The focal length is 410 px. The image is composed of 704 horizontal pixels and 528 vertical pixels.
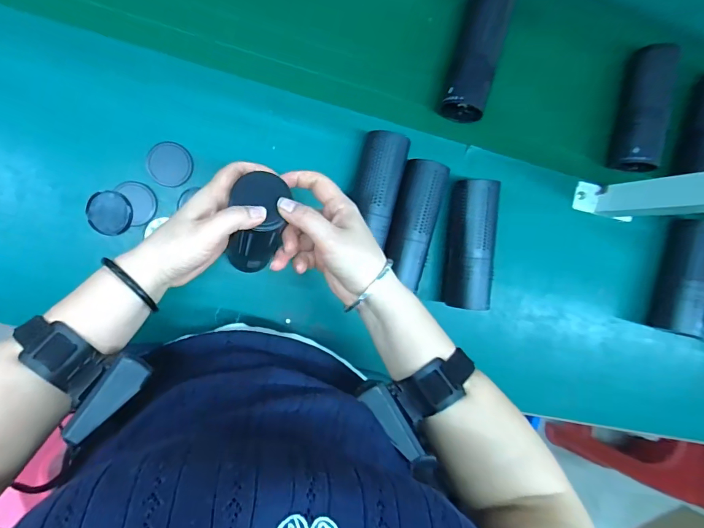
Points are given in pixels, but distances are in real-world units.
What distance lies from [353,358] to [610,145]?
1.599ft

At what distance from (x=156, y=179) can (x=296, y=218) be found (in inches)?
9.08

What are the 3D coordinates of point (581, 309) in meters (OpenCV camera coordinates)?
(0.329, 0.066, 0.640)

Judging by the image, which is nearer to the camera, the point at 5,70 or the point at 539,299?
the point at 5,70

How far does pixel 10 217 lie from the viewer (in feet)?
1.363

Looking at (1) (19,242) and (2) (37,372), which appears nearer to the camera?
(2) (37,372)

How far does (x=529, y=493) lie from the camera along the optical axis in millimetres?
317

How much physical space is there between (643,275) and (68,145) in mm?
824

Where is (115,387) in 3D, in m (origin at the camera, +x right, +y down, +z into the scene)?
(-0.171, 0.089, 0.275)

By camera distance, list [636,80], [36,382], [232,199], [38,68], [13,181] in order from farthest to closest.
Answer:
1. [636,80]
2. [38,68]
3. [13,181]
4. [232,199]
5. [36,382]

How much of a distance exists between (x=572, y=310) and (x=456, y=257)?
22.0 cm

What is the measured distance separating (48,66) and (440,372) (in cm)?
57.2

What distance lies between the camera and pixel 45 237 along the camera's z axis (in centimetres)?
42.5

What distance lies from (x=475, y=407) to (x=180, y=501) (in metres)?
0.246

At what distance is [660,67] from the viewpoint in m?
0.618

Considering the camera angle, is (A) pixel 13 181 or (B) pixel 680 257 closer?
(A) pixel 13 181

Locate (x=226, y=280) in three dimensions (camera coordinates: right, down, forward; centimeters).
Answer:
(-16.1, 2.1, 50.2)

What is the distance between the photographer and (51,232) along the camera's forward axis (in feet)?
1.397

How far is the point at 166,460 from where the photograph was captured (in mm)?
173

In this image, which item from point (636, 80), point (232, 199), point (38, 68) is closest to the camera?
point (232, 199)

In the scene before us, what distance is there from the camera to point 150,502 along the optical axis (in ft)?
0.494

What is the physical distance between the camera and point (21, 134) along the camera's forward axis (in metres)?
0.434

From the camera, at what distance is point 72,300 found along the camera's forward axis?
28.9 centimetres
